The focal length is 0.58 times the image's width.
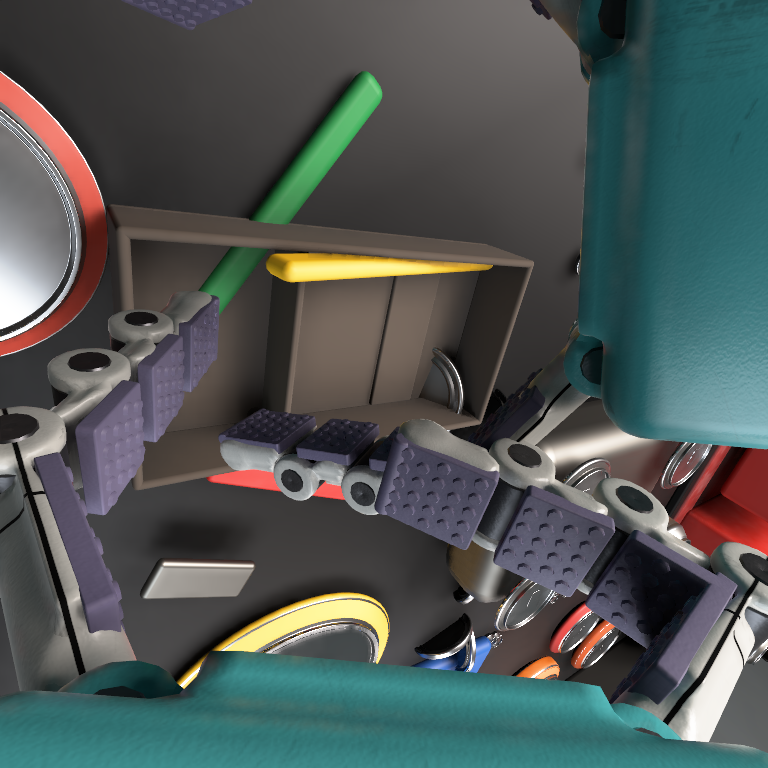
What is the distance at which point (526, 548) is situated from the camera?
0.099m

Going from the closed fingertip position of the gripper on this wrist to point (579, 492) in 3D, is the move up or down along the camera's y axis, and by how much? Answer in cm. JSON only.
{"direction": "down", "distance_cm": 2.9}

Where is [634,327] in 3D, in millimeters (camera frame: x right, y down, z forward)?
(42, -9, 77)

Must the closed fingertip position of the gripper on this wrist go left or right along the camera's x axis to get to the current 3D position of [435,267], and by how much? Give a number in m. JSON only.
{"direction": "right", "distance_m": 0.042}

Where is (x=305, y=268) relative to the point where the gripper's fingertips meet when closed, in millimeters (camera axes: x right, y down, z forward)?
(-39, -57, 100)

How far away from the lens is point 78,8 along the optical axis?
218 millimetres

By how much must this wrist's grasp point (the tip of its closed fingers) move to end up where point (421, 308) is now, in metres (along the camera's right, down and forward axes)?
(0.037, -0.060, 0.252)

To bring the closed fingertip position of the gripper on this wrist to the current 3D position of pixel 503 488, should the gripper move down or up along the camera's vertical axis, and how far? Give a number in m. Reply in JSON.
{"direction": "down", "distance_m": 0.029}

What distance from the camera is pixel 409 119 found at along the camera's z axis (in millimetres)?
329

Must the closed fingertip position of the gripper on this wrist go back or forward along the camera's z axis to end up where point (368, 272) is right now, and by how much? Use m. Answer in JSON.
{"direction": "forward", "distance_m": 0.137}

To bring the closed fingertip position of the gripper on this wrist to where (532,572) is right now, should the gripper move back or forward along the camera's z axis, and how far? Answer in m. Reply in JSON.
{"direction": "back", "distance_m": 0.049}

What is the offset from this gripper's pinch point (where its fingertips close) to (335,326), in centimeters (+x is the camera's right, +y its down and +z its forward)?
(-3.5, -4.0, 21.9)

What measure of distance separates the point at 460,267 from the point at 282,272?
0.542ft

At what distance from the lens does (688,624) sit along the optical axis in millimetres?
73

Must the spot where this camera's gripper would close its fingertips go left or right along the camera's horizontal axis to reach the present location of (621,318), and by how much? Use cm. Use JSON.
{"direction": "right", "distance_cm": 4.5}

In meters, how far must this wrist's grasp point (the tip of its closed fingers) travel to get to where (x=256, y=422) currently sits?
0.044

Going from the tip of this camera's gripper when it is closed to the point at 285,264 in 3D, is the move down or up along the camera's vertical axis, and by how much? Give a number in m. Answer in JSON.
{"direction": "up", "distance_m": 0.058}

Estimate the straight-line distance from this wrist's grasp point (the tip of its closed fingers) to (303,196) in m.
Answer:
0.198
